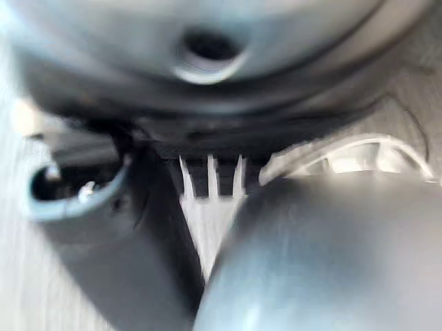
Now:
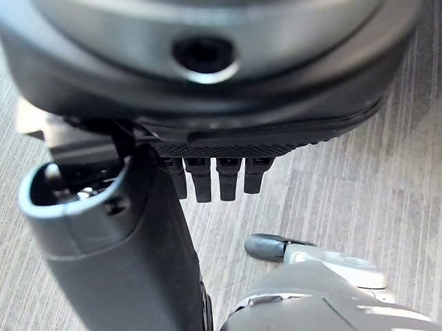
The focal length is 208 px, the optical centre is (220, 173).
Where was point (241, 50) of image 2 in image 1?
moved
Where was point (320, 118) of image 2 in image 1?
on the gripper
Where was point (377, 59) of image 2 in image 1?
on the gripper
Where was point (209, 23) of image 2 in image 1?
moved
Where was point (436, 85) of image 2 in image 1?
hidden
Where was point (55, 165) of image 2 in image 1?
on the gripper
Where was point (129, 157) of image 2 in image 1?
on the gripper
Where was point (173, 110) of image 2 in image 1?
on the gripper
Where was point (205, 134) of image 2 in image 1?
on the gripper
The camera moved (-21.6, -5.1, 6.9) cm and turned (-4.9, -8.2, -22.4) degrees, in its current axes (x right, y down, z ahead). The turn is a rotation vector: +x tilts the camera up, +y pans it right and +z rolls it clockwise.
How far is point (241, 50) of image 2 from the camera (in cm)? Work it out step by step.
In image 1: it moved, so can't triangulate
Depth ~ 4.4 cm
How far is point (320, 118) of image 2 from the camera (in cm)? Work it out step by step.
In image 1: it moves with the camera, so can't triangulate
Depth ~ 6.2 cm
